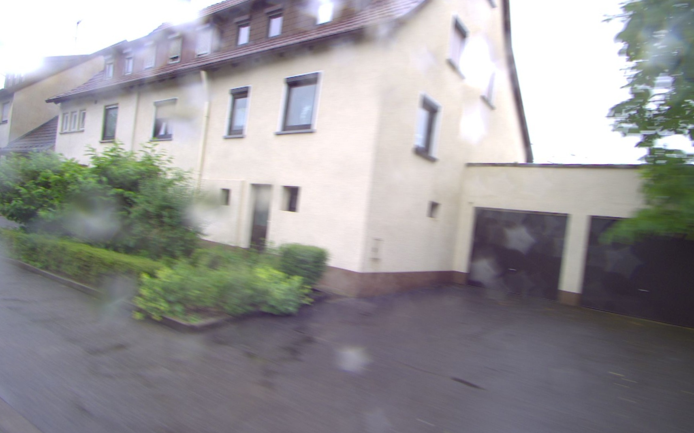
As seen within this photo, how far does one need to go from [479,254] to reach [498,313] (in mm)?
3553

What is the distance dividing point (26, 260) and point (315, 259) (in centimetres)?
528

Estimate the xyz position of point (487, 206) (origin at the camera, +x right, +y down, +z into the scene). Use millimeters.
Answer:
(3916, -269, 11036)

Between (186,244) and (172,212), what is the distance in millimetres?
593

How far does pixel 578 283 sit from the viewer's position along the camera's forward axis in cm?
952

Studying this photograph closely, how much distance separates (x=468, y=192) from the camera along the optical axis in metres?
11.4

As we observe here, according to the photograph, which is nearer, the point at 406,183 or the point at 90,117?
the point at 406,183

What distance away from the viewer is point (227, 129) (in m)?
11.0

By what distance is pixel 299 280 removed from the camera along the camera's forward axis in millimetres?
6266

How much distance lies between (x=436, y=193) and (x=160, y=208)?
6278 millimetres

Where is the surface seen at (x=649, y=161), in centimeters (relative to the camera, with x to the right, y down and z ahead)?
(589, -103, 770)

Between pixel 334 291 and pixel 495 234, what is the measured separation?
5.41 meters

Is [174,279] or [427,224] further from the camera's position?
[427,224]

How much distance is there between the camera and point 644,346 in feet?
21.1

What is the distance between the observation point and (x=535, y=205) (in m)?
10.3

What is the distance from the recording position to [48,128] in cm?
2515

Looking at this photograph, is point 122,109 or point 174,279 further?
point 122,109

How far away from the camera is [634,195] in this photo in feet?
29.6

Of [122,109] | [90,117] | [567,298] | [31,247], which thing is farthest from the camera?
[90,117]

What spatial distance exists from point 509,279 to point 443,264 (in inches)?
72.5

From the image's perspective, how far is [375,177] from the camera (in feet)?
25.8

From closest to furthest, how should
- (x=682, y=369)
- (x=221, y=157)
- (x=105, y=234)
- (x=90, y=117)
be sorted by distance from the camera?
1. (x=682, y=369)
2. (x=105, y=234)
3. (x=221, y=157)
4. (x=90, y=117)

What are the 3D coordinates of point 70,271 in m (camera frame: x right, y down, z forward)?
(-4.40, 0.84, 6.45)
